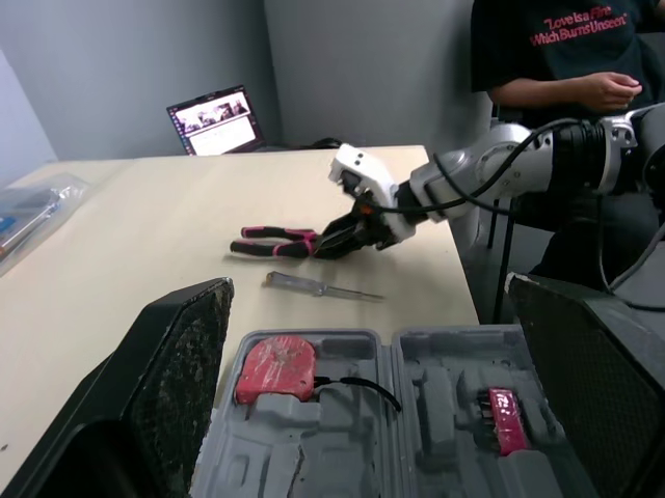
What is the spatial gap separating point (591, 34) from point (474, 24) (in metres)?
0.252

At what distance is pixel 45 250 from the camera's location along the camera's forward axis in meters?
0.550

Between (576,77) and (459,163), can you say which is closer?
(459,163)

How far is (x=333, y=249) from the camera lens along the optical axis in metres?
0.453

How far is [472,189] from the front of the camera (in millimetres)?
368

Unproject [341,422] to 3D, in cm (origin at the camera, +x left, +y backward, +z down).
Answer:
(-0.4, -28.0, 11.8)

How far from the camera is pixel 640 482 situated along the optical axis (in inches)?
2.42

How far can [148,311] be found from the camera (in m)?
0.074

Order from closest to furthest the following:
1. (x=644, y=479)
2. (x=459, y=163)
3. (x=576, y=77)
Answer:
(x=644, y=479) < (x=459, y=163) < (x=576, y=77)

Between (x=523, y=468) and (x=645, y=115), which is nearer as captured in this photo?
(x=523, y=468)

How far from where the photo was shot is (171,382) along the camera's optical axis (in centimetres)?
6.7

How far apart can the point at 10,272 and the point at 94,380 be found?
589mm

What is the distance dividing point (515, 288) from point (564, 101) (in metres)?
0.989

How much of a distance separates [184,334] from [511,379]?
275 millimetres

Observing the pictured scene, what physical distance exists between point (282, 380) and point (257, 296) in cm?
13.6

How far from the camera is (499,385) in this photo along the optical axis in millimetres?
287

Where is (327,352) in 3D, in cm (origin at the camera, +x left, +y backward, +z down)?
(0.7, -33.7, 8.4)

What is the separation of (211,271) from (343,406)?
248mm

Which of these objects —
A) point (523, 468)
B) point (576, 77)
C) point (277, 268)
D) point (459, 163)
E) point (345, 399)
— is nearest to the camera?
point (523, 468)

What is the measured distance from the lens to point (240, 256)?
489mm

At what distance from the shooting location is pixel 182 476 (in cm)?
7.0

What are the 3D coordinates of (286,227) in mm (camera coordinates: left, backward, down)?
(64, -533, -29)

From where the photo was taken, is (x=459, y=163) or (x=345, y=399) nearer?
(x=345, y=399)
